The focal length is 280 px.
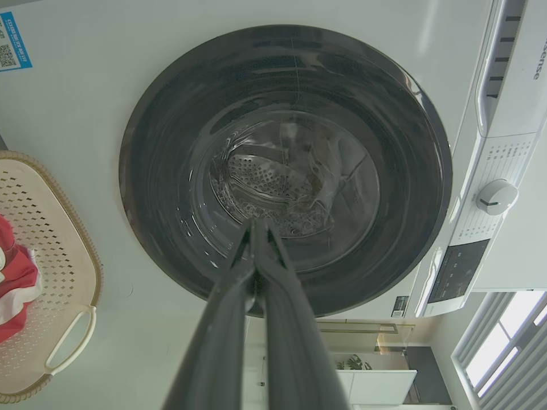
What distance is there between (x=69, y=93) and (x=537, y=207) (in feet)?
2.549

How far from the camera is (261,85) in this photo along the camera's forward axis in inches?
14.56

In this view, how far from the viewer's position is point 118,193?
454mm

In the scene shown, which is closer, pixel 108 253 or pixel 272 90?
pixel 272 90

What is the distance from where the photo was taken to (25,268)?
1.389 ft

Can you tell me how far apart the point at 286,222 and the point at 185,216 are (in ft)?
0.608

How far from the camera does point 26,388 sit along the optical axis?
327mm

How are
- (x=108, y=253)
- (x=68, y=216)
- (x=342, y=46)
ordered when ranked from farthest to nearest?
(x=108, y=253), (x=68, y=216), (x=342, y=46)

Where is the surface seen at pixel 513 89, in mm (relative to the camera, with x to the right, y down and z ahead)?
(311, -150, 372)

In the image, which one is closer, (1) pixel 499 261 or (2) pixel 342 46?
(2) pixel 342 46

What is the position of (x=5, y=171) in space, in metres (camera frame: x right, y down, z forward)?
(-0.364, -0.047, 0.343)

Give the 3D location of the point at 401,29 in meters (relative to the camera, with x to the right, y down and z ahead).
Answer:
(0.149, -0.205, 0.336)

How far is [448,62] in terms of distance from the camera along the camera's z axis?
347mm

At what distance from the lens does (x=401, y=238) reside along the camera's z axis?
0.444 metres

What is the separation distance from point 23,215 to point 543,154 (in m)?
0.816

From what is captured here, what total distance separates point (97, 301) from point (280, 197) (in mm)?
375

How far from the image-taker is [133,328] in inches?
31.55

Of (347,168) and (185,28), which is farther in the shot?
(347,168)

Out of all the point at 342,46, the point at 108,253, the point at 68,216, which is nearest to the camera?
the point at 342,46

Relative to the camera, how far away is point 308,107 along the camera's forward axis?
0.390 metres

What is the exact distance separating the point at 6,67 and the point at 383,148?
55.4 centimetres

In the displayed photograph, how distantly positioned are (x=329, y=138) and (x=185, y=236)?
0.943 feet

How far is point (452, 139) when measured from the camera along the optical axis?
39.1cm
